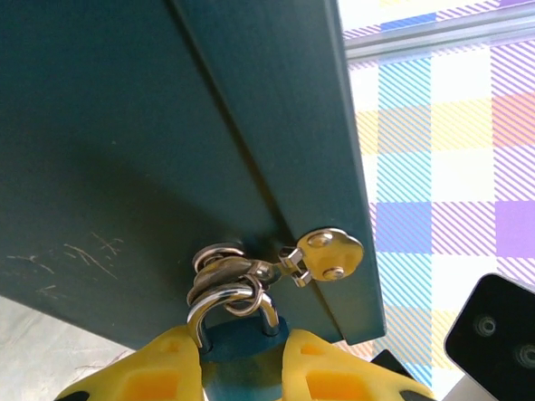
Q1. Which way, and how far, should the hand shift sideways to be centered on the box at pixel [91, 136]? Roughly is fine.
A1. About 2 centimetres to the left.

